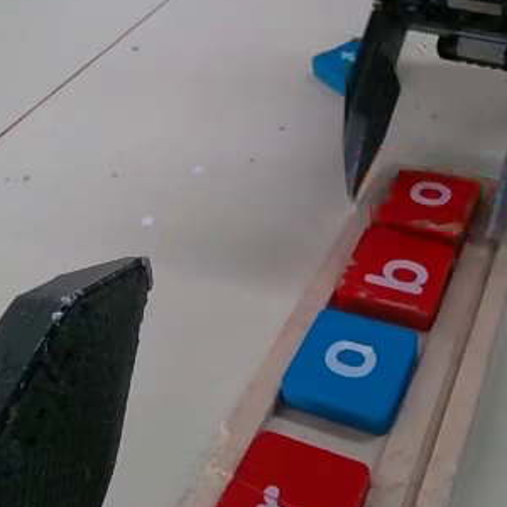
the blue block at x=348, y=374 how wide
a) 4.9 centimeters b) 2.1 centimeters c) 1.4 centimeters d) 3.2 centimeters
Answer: d
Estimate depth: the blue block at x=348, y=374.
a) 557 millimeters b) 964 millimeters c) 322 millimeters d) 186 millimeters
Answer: d
